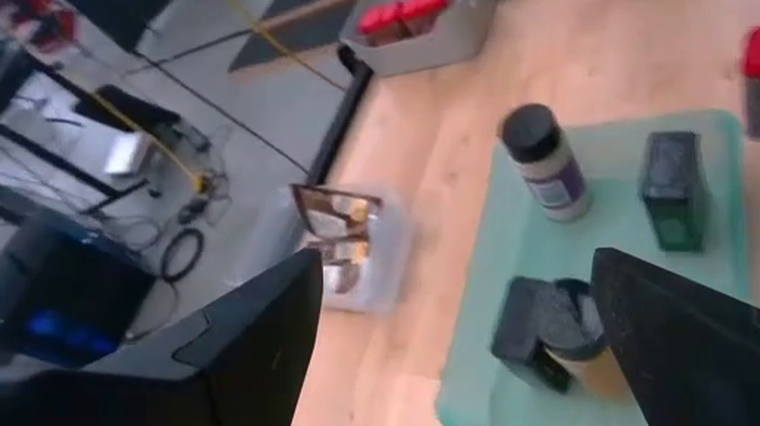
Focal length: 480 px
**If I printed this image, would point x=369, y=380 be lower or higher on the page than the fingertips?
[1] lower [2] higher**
[1] lower

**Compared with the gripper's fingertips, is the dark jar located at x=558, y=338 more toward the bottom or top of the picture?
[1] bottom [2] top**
[1] bottom

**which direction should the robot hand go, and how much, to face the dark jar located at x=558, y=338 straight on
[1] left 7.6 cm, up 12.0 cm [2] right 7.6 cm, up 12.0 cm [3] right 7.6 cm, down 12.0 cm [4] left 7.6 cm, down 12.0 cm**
[3] right 7.6 cm, down 12.0 cm

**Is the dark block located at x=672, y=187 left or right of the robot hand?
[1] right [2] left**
[1] right

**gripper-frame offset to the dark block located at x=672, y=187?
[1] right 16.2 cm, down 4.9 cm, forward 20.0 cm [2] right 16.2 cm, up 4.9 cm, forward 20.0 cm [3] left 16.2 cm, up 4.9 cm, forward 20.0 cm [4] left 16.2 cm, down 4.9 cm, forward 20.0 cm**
[1] right 16.2 cm, down 4.9 cm, forward 20.0 cm

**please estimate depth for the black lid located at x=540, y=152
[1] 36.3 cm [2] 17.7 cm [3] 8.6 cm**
[1] 36.3 cm

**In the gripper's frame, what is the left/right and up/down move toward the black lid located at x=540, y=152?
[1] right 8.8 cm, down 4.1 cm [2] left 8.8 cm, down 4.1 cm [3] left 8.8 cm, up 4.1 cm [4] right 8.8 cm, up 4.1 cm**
[1] right 8.8 cm, down 4.1 cm

